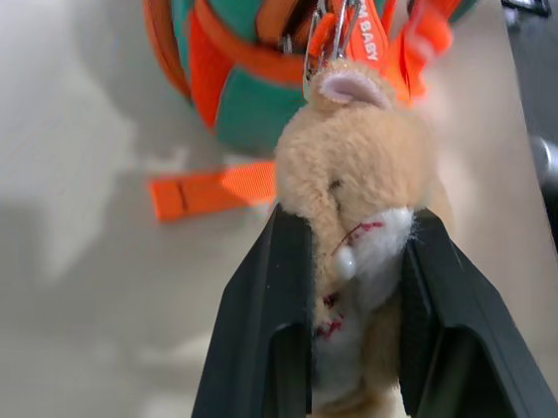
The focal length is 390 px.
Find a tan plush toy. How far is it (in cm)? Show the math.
Pixel: (349, 195)
Edge pixels: (339, 60), (393, 384)
Size in pixels = sqrt((393 - 339)^2 + (384 - 60)^2) = 328 px
Actual size ≈ 6.5 cm
Distance from the camera = focal length * actual size / size in pixels = 390 * 6.5 / 328 = 7.7 cm
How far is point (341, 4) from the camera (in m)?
0.096
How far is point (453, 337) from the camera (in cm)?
6.1
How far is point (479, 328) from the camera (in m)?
0.061
